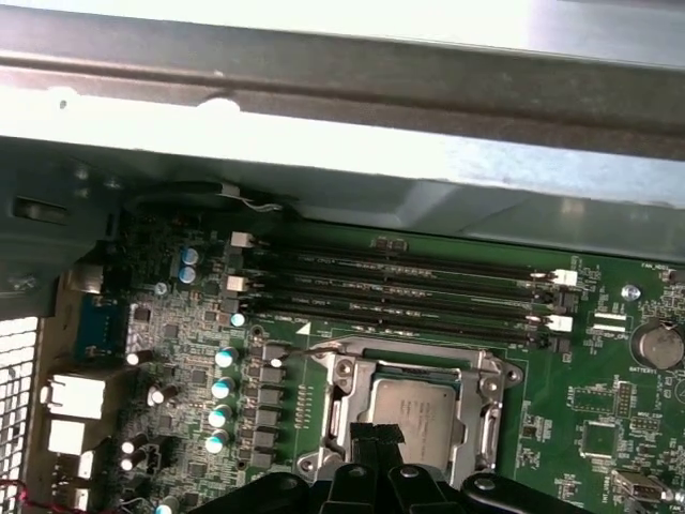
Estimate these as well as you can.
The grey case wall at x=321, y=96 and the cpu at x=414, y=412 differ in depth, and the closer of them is the grey case wall.
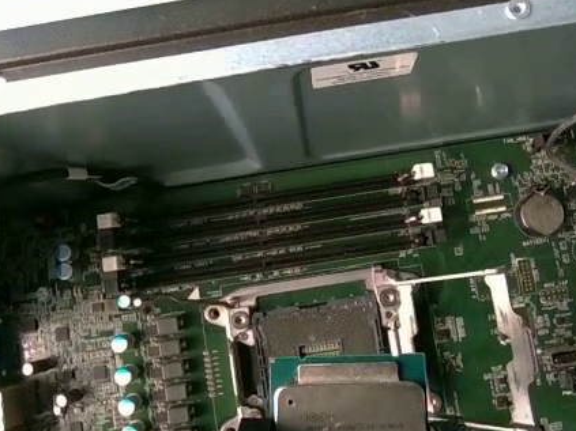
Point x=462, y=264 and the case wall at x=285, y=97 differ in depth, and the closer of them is the case wall at x=285, y=97.
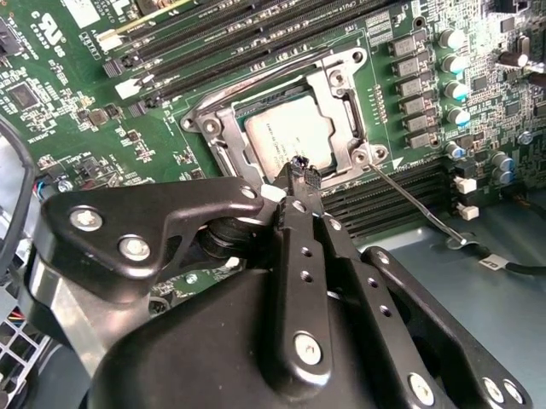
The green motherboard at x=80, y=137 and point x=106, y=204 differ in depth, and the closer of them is point x=106, y=204.
